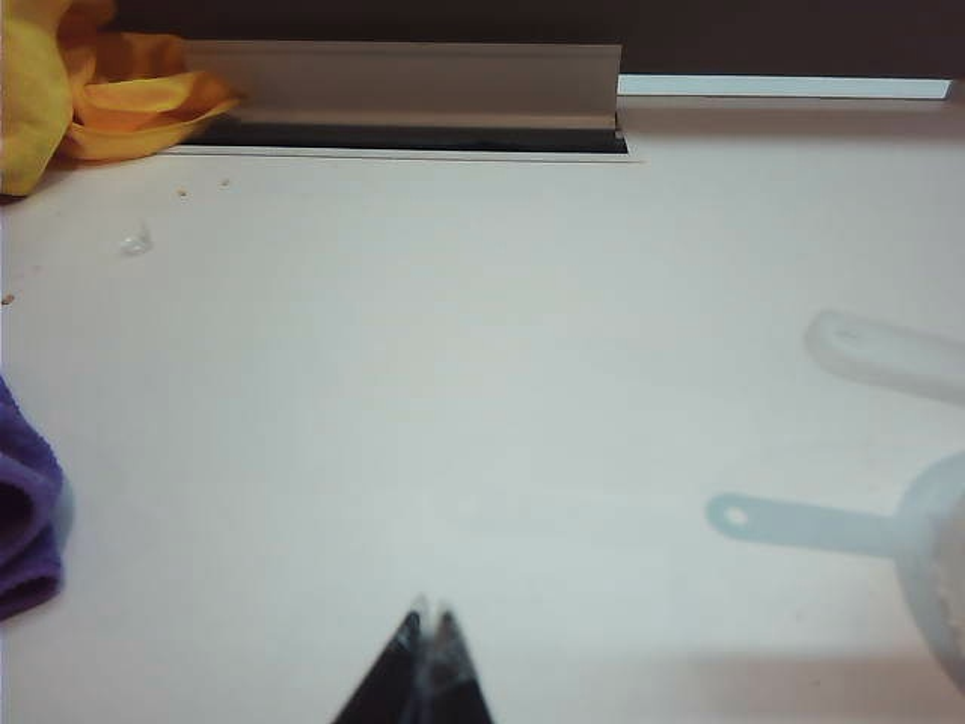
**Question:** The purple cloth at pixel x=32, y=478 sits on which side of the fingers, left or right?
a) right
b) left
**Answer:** b)

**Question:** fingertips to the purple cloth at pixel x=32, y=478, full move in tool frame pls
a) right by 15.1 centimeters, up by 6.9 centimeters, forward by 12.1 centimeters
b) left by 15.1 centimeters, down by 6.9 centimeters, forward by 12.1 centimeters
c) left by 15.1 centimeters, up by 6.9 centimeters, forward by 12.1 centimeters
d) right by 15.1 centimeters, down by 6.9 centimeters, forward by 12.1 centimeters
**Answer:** b)

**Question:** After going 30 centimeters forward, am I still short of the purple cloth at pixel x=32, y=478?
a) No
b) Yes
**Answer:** a)

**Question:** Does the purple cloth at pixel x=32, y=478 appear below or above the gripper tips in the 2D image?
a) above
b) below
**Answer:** a)

